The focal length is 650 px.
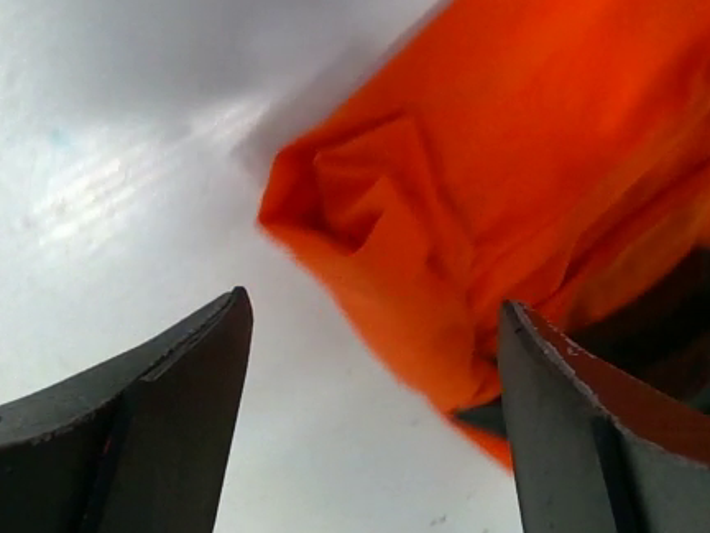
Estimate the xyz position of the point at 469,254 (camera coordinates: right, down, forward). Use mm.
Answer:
(44, -5, 246)

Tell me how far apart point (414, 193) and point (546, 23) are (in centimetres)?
7.0

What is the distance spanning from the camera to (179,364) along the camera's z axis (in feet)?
0.34

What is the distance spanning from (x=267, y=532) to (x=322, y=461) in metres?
0.05

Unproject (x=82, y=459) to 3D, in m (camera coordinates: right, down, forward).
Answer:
(-0.031, 0.022, 0.075)

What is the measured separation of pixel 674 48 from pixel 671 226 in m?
0.08

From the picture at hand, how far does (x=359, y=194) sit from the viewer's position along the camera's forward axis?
207 mm

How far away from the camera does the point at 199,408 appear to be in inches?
4.55

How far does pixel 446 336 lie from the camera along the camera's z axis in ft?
0.78

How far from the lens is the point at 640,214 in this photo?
26.3 cm

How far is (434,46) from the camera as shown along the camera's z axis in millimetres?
197

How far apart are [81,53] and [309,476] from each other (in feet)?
0.67

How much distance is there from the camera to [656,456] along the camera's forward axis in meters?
0.06

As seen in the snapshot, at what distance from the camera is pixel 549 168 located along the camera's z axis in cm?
23.3

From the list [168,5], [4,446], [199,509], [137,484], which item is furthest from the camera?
[168,5]

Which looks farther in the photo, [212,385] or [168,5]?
[168,5]

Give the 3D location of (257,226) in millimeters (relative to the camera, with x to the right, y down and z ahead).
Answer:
(-32, -14, 216)

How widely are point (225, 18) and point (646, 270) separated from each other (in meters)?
0.21

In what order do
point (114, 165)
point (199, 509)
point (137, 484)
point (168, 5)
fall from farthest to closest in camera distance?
point (114, 165) → point (168, 5) → point (199, 509) → point (137, 484)

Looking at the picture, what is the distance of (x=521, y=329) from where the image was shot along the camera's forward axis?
0.399ft

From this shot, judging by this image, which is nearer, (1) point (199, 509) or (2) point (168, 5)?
(1) point (199, 509)

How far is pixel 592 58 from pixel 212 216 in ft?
0.45

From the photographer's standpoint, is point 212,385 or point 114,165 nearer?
point 212,385
